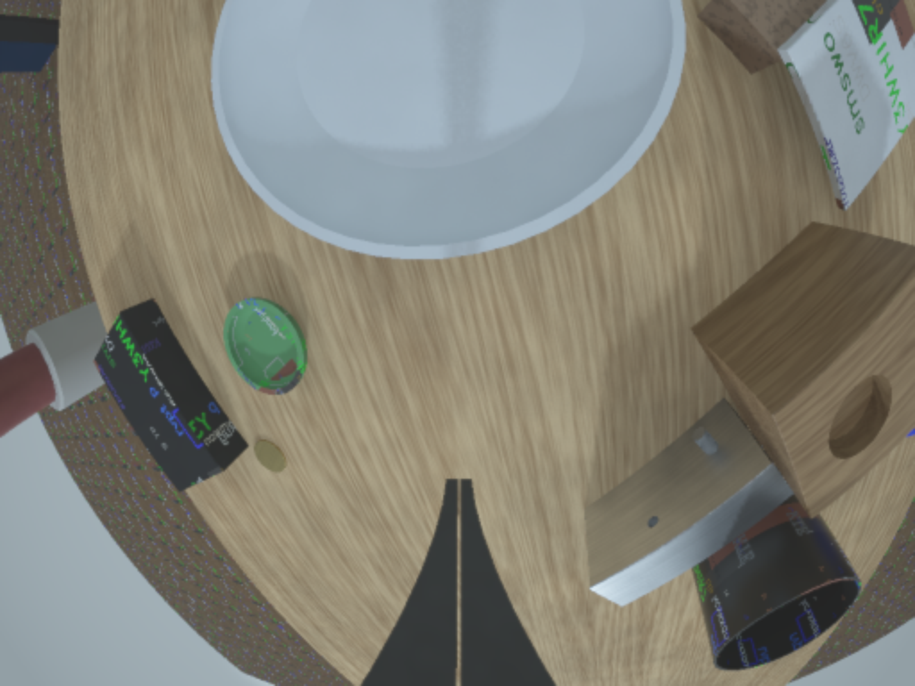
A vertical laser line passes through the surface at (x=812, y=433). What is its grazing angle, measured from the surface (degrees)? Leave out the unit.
90
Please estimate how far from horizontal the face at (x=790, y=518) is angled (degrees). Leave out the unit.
89
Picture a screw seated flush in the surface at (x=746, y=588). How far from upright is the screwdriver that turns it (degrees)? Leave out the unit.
90
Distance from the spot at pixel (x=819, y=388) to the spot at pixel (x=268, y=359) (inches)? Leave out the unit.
8.8
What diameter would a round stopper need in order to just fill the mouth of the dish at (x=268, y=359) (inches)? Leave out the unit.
1.7
